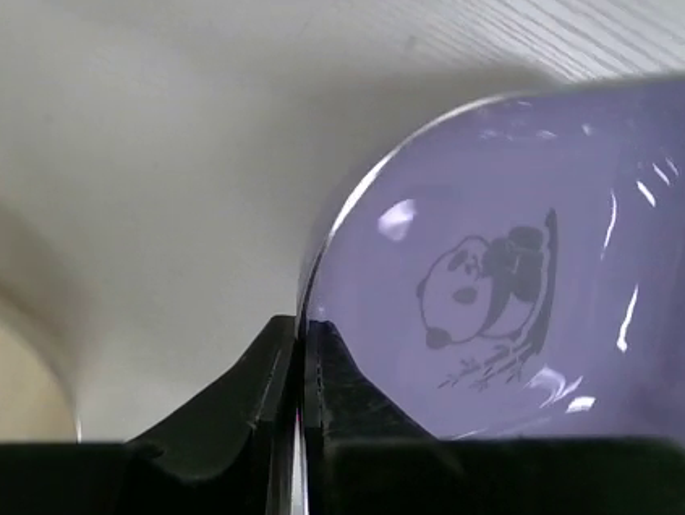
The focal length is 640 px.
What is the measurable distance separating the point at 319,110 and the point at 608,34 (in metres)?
0.10

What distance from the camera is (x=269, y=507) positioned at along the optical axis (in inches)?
3.32

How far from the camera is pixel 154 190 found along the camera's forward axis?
219 mm

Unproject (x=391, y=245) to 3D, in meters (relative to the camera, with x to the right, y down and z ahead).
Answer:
(0.014, -0.003, 0.182)

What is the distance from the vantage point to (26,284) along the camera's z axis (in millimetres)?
228

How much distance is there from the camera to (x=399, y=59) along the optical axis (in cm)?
20.9

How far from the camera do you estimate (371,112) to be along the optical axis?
214mm

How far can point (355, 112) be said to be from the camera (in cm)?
21.4

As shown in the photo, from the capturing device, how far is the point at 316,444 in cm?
7.7

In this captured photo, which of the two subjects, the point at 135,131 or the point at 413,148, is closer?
the point at 413,148

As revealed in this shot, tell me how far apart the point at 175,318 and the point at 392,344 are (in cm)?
8.9

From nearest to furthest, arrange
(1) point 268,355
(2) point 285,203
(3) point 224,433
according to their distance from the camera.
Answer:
(3) point 224,433
(1) point 268,355
(2) point 285,203

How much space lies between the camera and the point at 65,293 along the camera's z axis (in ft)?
0.75

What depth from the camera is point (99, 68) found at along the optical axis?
20.5cm

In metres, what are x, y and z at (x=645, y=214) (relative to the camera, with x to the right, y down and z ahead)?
(0.089, -0.013, 0.189)

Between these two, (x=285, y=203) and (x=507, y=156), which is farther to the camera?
(x=285, y=203)

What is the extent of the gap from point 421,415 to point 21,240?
15.2 centimetres

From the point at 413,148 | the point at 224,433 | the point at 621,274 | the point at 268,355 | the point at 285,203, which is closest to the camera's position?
the point at 224,433

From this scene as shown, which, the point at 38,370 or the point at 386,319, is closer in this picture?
the point at 386,319

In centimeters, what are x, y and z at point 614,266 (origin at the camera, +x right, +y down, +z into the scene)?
(8.3, 0.3, 19.6)

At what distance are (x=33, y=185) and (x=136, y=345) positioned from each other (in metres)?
0.07

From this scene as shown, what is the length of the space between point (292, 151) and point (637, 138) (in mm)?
107

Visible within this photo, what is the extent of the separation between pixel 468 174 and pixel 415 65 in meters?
0.05
